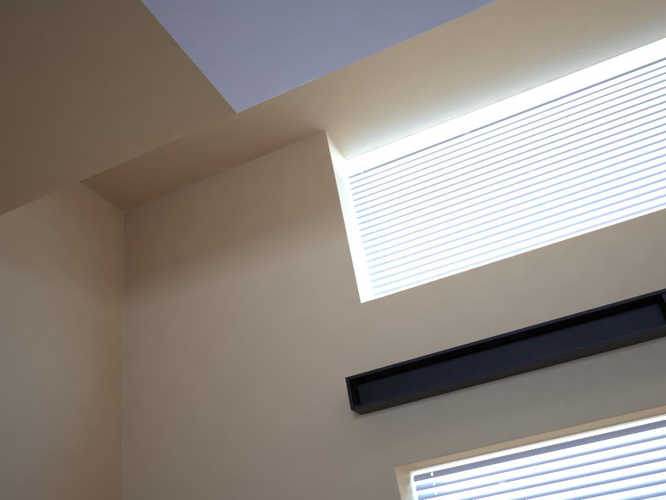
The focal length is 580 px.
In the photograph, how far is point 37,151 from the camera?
297 cm

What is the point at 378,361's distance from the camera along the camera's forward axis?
3938mm

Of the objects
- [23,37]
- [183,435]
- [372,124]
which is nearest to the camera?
[23,37]

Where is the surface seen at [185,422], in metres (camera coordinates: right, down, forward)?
(-1.10, 1.18, 4.32)

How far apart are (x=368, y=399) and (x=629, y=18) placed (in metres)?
3.43

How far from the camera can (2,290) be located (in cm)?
385

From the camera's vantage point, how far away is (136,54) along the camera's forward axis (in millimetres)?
2543

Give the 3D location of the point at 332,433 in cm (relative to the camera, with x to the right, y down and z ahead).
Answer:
(0, 113, 387)

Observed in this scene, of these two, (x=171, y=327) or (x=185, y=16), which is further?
(x=171, y=327)

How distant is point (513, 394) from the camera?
3533mm

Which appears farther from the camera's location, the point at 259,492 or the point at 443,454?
the point at 259,492

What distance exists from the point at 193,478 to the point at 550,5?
423cm

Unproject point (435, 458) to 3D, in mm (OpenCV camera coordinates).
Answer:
(634, 1193, 3571)

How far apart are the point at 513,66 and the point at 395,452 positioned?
3.09 metres

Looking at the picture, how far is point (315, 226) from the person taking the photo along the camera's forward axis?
4558 millimetres

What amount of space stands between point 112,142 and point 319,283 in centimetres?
187

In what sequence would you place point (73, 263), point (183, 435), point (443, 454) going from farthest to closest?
point (73, 263) → point (183, 435) → point (443, 454)

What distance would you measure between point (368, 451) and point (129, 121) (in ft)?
8.02

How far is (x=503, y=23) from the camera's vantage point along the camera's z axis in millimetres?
4186

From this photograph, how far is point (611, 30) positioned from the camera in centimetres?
442

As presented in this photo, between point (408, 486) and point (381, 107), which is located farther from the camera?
point (381, 107)

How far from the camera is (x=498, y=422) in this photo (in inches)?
138

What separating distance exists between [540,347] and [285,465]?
1.85 metres
